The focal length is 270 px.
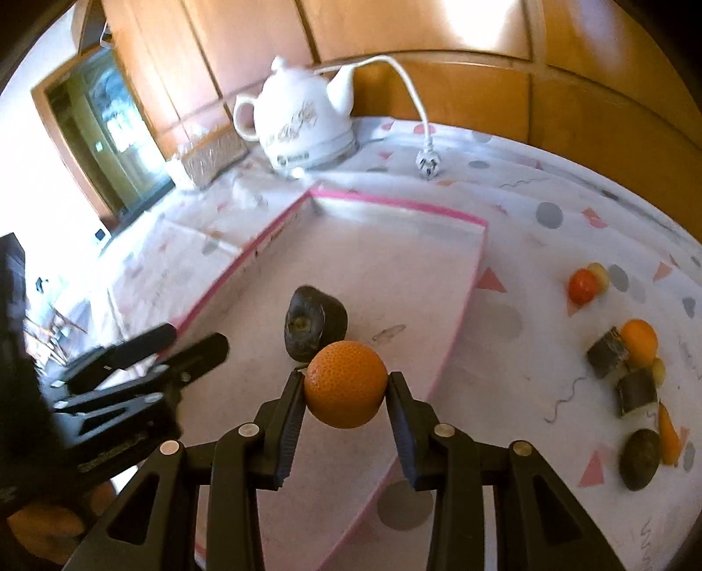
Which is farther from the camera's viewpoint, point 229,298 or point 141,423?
point 229,298

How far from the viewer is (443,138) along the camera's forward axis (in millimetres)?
321

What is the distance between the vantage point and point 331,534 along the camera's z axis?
0.361ft

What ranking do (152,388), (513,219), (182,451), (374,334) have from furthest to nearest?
(513,219), (374,334), (152,388), (182,451)

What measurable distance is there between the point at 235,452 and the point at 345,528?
9.7 cm

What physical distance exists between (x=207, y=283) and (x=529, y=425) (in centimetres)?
31.4

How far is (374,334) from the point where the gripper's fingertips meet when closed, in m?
0.058

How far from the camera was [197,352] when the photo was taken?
0.125 m

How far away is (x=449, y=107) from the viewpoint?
1.012 ft

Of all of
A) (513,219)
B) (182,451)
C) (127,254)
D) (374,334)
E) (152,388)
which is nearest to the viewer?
(182,451)

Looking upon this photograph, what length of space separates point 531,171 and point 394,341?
0.999 ft

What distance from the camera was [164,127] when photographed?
2.698ft

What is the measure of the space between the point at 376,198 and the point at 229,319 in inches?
6.80

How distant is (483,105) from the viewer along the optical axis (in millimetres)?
273

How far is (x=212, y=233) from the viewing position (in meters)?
0.334

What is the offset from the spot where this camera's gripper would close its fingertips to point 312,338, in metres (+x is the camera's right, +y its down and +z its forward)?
(-0.021, -0.017, 0.033)

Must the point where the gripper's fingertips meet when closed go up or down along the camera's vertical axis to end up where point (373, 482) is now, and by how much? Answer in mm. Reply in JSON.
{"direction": "down", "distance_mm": 60}

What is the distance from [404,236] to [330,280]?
3.04 inches

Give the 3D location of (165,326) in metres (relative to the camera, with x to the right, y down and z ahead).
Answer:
(-0.133, 0.015, 0.168)

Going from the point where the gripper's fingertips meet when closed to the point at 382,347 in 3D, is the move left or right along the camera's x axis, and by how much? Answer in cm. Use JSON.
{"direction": "right", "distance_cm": 2.4}

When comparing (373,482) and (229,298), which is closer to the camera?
(373,482)

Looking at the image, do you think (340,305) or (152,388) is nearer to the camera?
(152,388)

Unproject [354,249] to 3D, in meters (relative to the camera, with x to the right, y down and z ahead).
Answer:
(0.009, -0.051, 0.236)

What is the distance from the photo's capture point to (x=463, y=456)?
0.207ft

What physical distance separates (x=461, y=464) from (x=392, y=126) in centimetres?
44.6

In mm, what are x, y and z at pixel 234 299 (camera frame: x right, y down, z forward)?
(-99, -7, 231)

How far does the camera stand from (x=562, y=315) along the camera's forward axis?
0.158m
